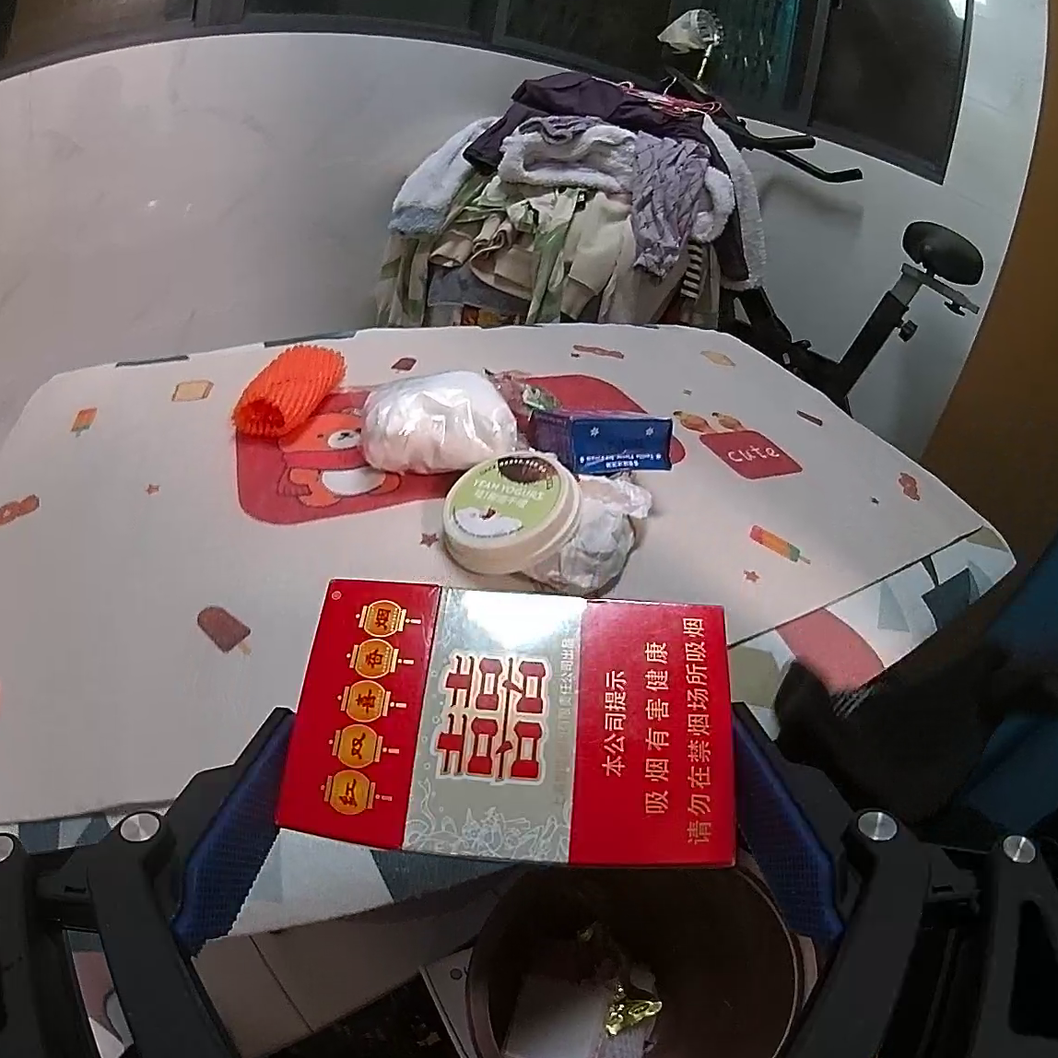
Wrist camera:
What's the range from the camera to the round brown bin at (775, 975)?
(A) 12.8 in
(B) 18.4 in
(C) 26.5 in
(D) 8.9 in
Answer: A
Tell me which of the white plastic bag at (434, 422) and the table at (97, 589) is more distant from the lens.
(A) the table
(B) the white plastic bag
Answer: B
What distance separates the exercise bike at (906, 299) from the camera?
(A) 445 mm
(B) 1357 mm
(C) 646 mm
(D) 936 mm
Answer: D
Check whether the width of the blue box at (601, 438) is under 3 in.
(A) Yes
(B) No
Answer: A
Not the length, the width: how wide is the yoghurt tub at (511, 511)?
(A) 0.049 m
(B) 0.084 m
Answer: B
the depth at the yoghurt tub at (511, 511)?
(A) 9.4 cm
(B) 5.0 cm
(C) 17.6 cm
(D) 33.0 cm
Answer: D
